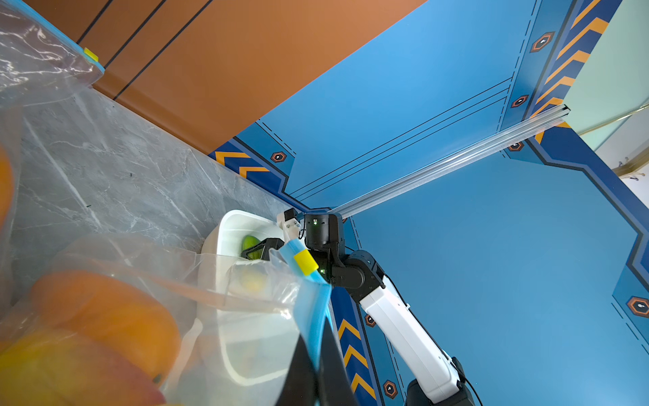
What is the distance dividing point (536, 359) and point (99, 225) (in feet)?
3.321

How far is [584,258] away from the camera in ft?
2.061

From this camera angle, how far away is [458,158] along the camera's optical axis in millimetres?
834

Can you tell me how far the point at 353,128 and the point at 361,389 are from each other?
816 millimetres

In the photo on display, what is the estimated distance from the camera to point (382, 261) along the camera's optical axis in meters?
0.890

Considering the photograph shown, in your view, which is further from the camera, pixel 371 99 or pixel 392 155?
pixel 392 155

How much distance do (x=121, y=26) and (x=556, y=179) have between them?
1.123 m

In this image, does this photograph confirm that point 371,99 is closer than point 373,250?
Yes

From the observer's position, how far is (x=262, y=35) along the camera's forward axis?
389mm

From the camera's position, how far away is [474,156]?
81.9 centimetres

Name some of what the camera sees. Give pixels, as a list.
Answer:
- small yellow slider [305, 263]

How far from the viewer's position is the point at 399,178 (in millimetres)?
909

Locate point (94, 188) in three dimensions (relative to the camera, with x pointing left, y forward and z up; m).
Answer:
(0.319, 0.324, 0.014)

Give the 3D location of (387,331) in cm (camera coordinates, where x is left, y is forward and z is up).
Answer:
(-11.8, 38.2, -20.8)

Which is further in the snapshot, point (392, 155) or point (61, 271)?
point (392, 155)

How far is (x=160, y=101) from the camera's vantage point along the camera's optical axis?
17.61 inches

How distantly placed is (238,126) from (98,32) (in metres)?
0.251

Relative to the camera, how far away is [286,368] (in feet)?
0.786
